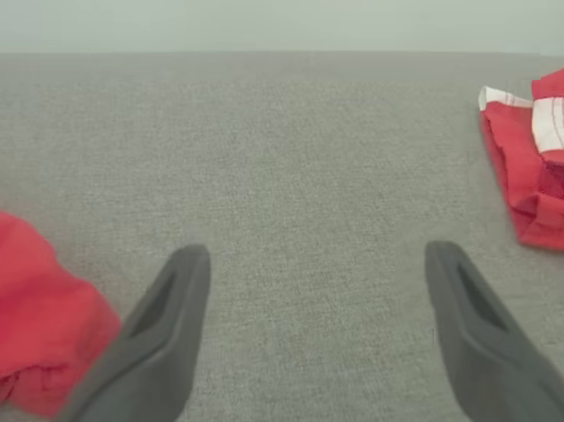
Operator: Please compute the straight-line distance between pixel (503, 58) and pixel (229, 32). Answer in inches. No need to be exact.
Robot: approx. 12 in
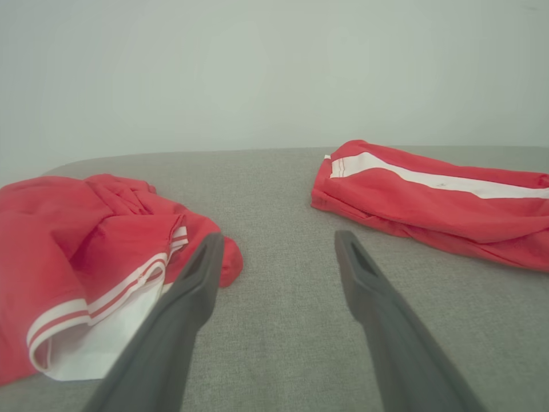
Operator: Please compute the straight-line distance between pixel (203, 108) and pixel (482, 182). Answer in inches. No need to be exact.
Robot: approx. 21 in
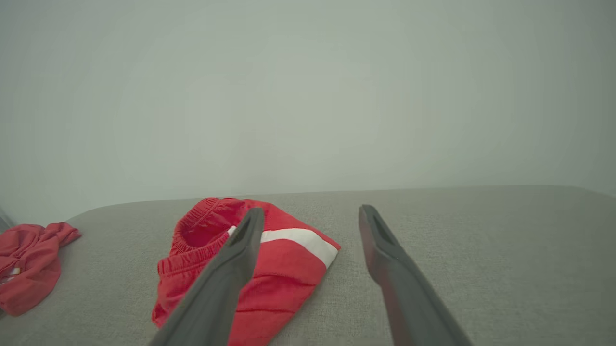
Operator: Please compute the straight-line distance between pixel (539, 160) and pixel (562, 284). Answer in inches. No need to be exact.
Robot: approx. 17 in
